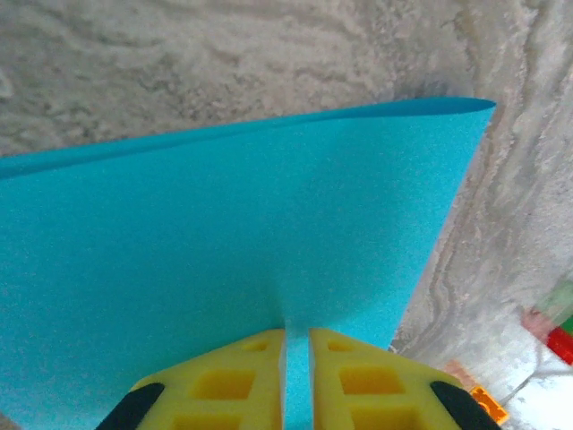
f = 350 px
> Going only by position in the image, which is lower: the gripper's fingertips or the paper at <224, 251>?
the gripper's fingertips
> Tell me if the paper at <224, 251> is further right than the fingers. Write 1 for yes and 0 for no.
0
